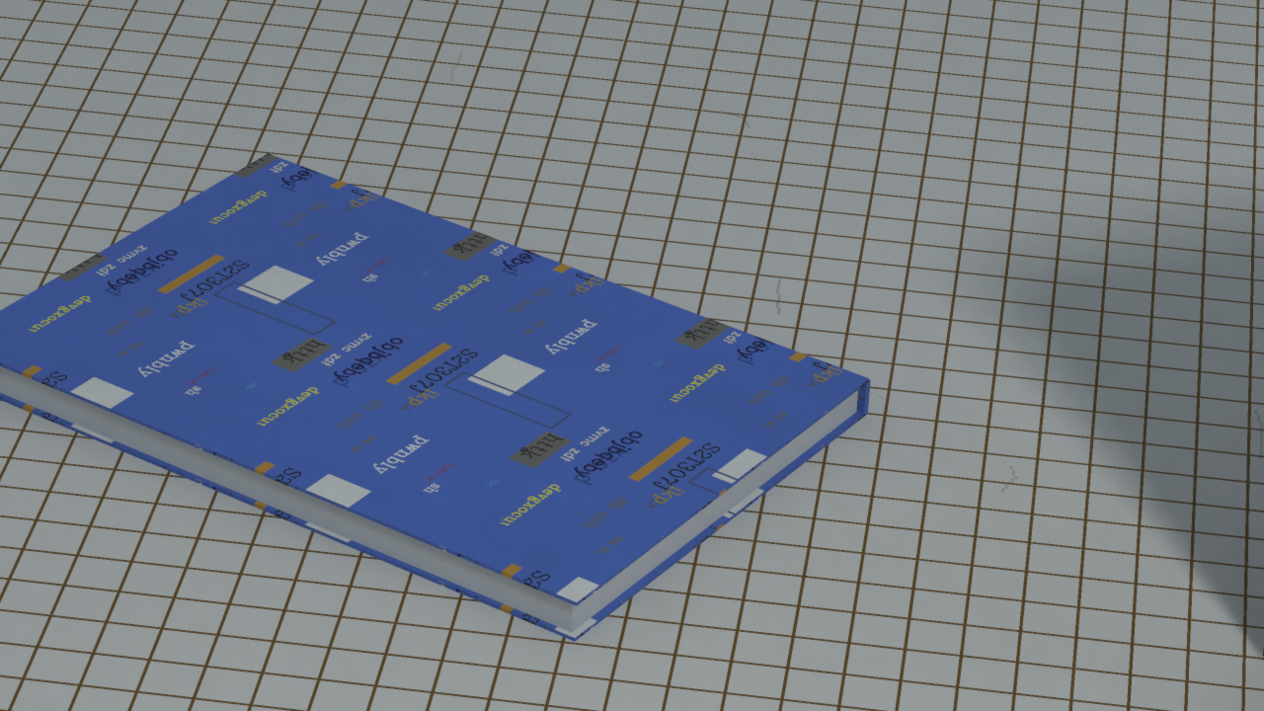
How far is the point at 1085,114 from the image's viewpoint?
1.321 metres

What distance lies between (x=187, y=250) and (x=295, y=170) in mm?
54

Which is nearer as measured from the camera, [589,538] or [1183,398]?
[589,538]

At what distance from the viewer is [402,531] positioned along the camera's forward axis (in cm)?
108.8

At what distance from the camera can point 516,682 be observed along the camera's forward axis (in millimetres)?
1054

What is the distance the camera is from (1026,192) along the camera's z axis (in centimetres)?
127.7

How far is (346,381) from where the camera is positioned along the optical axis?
1146mm

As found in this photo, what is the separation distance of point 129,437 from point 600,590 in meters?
0.135

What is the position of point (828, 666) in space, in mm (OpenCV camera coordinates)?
(46, 73, 1066)

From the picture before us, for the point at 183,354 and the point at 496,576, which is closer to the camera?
the point at 496,576

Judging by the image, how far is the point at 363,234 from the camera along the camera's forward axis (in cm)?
121.3

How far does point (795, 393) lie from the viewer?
3.781 ft

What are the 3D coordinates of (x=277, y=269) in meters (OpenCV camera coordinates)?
(-0.093, -0.023, 1.195)

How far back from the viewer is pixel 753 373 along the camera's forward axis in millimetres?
1160

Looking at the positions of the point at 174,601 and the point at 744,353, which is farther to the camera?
the point at 744,353

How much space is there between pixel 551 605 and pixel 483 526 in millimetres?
31

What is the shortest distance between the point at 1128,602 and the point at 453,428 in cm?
17.3

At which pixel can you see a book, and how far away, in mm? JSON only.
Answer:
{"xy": [421, 390], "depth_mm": 1144}
